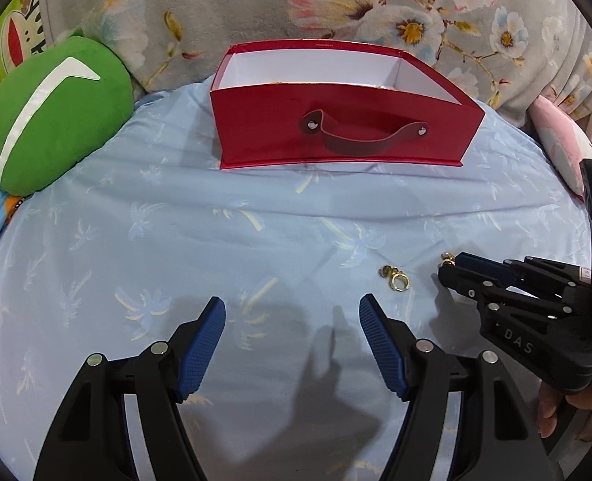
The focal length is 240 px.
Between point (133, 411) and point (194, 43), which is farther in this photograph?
point (194, 43)

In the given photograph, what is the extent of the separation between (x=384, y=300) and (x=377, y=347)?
0.231ft

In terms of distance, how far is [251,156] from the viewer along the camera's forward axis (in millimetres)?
247

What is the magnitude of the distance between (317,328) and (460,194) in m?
0.23

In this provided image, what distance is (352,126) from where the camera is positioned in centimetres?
22.5

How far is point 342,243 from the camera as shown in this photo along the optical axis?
0.600 feet

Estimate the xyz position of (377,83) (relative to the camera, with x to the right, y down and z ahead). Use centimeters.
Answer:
(16.6, -31.2, 39.5)

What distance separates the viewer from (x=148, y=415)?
0.139ft

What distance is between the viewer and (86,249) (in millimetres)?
169

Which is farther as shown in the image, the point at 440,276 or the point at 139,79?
the point at 139,79

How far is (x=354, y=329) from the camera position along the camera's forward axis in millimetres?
144

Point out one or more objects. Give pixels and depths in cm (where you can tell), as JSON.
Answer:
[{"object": "floral grey blanket", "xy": [330, 12]}, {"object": "open red box", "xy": [330, 135]}, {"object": "green cushion", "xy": [53, 115]}, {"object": "pink cushion", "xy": [559, 139]}, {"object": "blue palm-print sheet", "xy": [211, 234], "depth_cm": 18.5}]

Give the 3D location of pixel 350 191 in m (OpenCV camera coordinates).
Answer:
(0.052, -0.046, 0.223)

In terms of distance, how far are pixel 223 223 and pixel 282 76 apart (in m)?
0.34

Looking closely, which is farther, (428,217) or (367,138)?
(367,138)

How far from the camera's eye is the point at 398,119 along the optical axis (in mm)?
220

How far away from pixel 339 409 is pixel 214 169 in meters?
0.25

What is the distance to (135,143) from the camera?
0.28m
